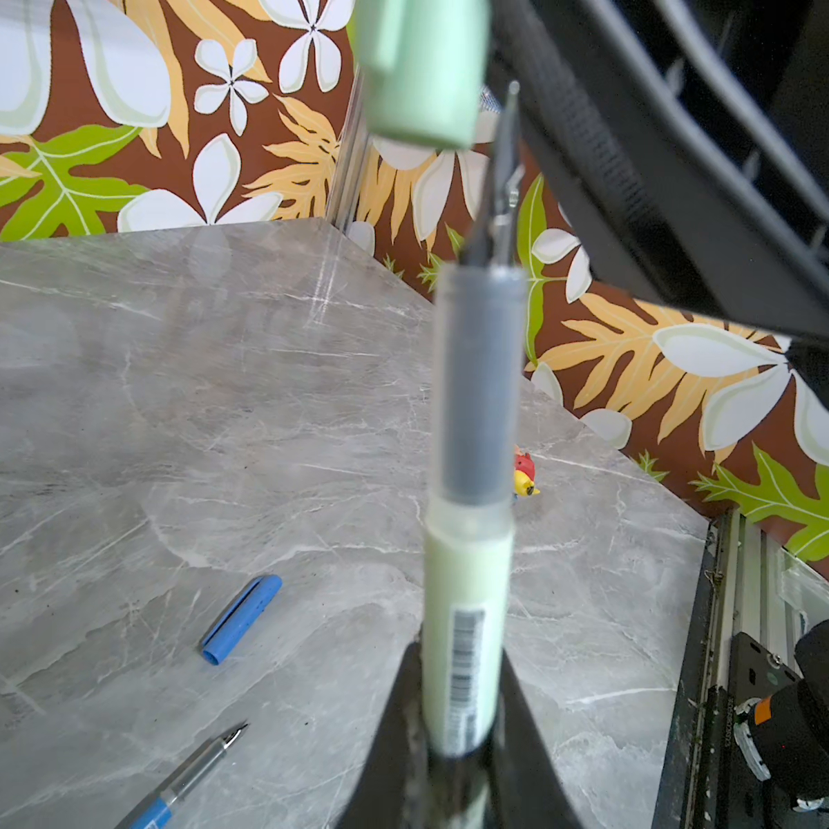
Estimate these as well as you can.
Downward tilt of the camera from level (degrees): 38°
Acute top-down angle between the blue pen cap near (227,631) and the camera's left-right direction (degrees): 64°
